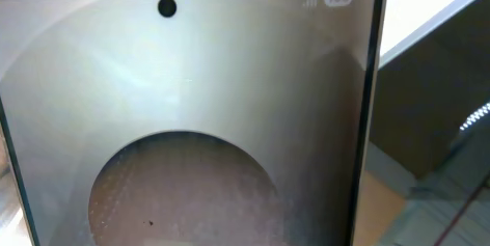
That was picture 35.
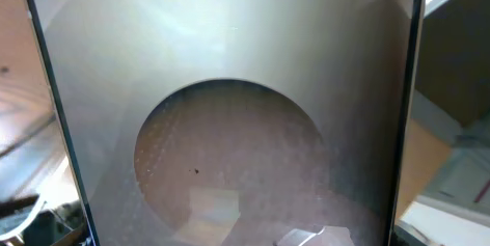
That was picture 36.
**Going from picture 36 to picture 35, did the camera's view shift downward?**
no

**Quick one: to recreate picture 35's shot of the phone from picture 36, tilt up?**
yes

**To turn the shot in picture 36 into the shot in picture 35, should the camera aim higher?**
yes

